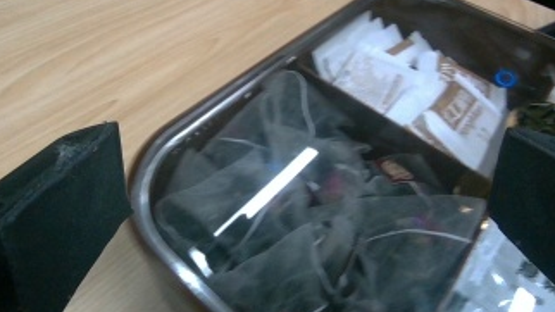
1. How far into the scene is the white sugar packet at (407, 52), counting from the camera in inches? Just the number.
10.5
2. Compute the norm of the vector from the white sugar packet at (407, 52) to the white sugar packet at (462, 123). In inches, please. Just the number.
2.8
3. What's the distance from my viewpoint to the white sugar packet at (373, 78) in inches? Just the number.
9.4
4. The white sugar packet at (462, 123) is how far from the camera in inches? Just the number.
8.7
